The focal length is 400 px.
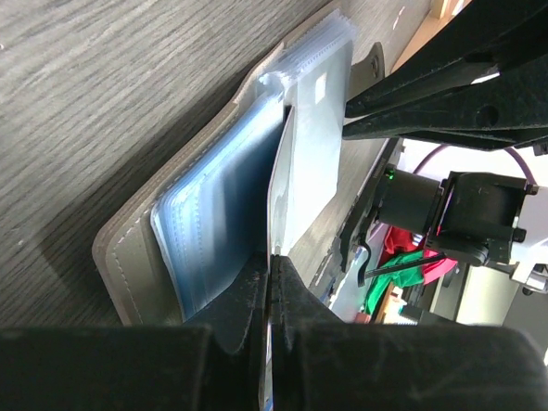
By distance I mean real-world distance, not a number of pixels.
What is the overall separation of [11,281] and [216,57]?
0.246 feet

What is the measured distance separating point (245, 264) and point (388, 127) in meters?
0.10

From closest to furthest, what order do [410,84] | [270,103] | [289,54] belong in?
[270,103] → [289,54] → [410,84]

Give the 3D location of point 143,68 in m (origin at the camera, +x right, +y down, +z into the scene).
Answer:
(-0.029, -0.030, 0.089)

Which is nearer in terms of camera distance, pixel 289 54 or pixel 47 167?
pixel 47 167

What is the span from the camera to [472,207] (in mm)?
382

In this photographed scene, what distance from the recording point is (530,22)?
12.8cm

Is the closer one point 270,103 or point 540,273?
point 270,103

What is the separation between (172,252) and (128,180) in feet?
0.07

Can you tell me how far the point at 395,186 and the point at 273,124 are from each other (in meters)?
0.32

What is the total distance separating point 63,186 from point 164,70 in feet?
0.12

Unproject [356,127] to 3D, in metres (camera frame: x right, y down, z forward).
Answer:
(0.040, -0.038, 0.195)

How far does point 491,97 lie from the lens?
0.14 meters

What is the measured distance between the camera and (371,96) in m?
0.18

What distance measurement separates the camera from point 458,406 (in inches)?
1.17

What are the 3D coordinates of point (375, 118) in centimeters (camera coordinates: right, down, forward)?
(4.7, -4.0, 18.5)

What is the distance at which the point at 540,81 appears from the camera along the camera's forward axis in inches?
4.75

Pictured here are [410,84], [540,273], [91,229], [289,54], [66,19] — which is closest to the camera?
[66,19]

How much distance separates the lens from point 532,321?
91.3cm

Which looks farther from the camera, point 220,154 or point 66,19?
point 220,154

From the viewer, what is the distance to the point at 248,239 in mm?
136

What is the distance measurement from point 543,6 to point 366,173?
28.3 centimetres

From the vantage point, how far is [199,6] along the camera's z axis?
0.326 feet
